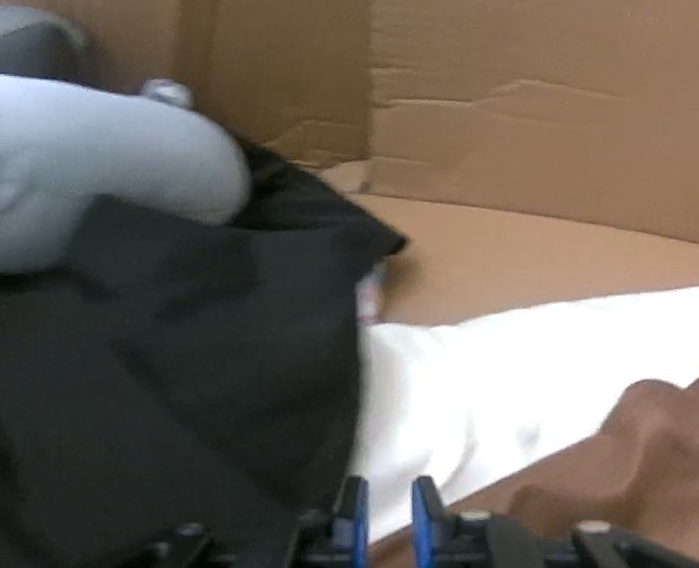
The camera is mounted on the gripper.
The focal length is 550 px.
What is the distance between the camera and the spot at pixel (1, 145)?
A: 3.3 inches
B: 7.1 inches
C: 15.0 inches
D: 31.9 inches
B
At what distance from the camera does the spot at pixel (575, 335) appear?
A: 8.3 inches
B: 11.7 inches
B
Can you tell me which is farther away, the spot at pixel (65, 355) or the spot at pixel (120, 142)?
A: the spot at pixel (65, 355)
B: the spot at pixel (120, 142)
B
